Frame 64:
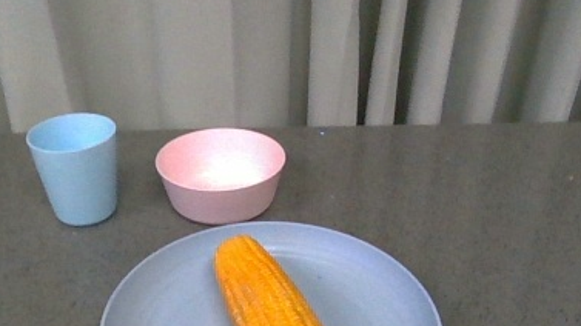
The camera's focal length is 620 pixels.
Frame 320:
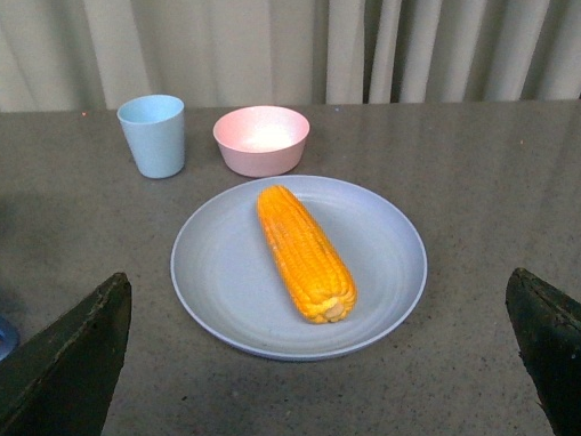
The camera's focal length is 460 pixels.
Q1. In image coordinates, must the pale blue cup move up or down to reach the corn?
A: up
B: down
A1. B

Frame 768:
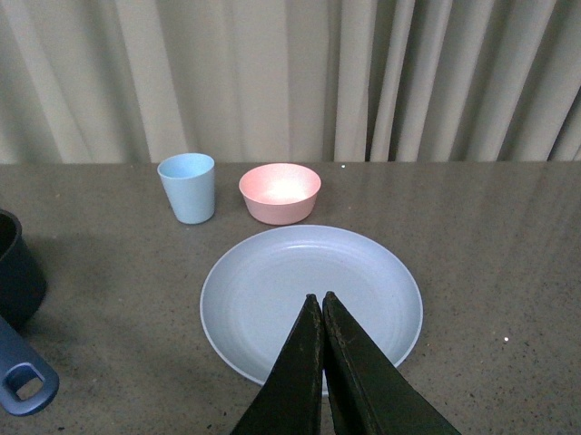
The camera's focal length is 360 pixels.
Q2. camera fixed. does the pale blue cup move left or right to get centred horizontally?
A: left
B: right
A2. B

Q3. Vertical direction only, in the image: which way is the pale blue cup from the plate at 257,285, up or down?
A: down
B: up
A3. B

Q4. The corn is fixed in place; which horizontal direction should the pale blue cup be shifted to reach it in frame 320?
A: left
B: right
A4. B

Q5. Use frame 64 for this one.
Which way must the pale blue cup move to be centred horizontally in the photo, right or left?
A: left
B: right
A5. B

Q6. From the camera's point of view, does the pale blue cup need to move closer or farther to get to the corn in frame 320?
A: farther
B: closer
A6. B

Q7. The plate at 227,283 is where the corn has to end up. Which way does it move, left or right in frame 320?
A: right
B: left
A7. B

